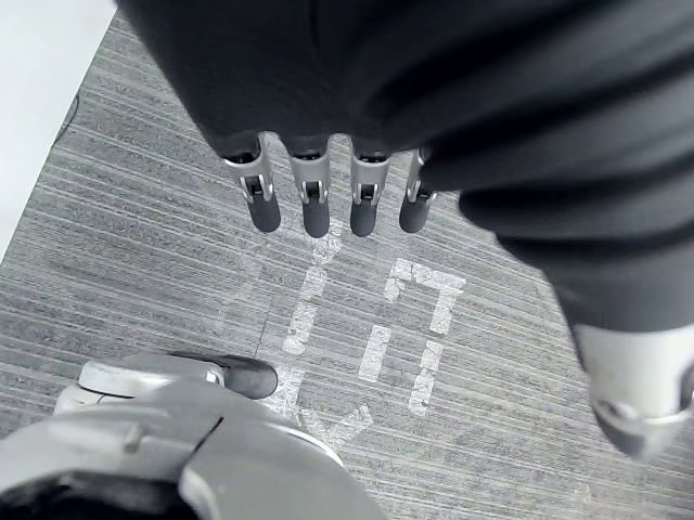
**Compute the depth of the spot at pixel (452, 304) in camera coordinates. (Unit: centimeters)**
66.9

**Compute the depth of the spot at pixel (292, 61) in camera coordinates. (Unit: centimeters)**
6.1

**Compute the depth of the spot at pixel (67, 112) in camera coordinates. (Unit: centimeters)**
54.3

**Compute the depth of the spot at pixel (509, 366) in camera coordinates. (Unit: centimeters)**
68.3

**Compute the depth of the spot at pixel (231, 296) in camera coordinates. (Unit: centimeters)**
58.1

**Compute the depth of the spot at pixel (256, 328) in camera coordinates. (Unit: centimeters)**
58.4

